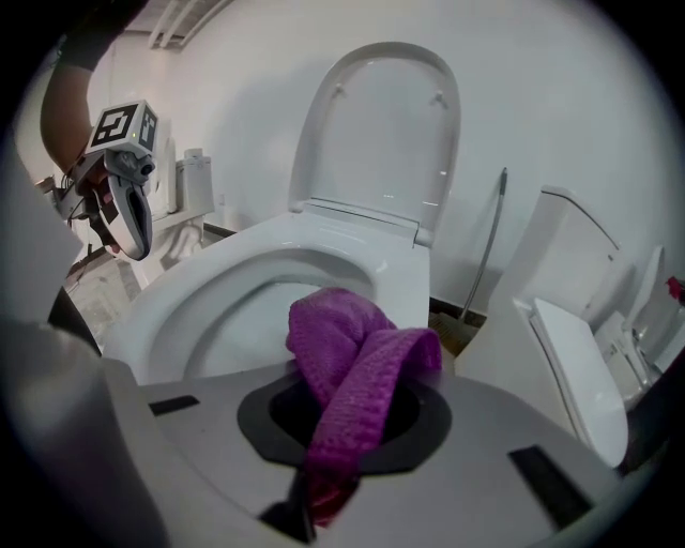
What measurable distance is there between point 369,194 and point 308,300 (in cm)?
37.8

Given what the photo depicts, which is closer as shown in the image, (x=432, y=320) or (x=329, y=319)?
(x=329, y=319)

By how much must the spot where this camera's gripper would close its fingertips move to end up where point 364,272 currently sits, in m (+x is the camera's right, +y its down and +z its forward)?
(0.040, -0.056, 0.172)

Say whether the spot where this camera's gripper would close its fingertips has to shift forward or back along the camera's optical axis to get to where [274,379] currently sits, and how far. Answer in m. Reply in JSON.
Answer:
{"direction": "back", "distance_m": 0.041}

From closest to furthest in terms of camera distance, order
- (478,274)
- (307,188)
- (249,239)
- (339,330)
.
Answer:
(339,330)
(249,239)
(307,188)
(478,274)

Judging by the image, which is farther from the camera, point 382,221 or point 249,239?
point 382,221

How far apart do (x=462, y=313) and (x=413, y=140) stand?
29.69 inches

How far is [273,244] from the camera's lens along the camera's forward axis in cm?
30.2

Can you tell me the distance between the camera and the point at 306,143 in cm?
35.9

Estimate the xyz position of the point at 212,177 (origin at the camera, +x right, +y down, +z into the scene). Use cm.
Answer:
(-114.9, -84.1, 103.9)

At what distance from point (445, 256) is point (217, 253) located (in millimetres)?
842

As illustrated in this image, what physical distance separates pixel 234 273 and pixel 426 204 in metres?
0.439

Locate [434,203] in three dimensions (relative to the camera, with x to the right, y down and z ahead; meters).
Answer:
(0.215, -0.171, 0.346)

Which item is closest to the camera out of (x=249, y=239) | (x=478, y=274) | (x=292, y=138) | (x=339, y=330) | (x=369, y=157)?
(x=339, y=330)

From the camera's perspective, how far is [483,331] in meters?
0.457

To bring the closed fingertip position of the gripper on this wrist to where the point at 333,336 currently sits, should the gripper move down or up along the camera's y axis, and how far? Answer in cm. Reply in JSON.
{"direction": "up", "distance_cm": 1.9}

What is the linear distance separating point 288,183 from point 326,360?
1010 millimetres

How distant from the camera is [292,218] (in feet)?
1.289

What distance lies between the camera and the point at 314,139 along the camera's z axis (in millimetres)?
365

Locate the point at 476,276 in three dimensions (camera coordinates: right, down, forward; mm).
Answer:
(570, 10, 590)

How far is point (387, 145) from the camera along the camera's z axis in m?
0.330

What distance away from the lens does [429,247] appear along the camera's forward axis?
0.344m

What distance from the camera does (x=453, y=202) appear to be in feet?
1.916

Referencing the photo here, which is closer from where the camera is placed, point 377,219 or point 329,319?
point 329,319

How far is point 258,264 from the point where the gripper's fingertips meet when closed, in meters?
0.266

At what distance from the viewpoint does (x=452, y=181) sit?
28.3cm

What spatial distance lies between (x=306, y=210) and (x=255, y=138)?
88.8 centimetres
